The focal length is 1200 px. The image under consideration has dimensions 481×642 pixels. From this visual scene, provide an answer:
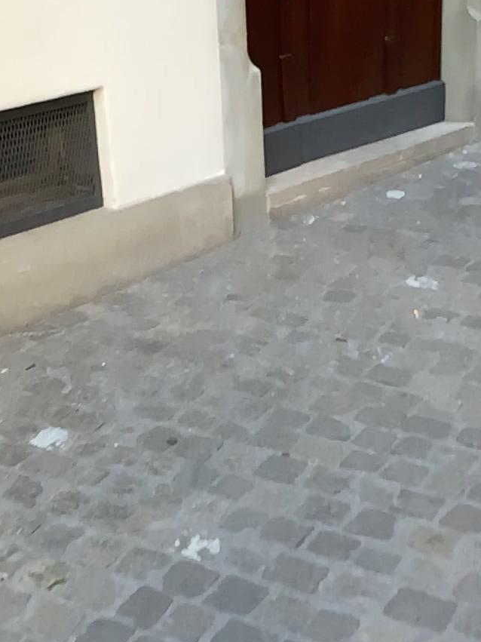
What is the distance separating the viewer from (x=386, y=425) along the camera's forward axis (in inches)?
109

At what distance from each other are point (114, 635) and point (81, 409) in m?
0.90

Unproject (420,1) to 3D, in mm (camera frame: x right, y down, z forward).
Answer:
(735, -1304, 4885)

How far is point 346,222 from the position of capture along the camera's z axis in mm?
4176

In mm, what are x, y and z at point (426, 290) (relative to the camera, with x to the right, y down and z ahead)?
(548, -91, 3545)

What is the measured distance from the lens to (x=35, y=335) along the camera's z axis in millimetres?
3317

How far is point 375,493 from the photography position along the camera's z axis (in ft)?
8.18

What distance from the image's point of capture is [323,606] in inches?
84.1

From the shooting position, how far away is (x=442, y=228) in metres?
4.07

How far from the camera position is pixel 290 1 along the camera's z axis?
4273mm

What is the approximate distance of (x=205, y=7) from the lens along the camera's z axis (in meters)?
3.76

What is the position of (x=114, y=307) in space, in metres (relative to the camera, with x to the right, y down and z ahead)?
(-0.37, -0.04, 3.49)

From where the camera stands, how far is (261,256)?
12.7ft
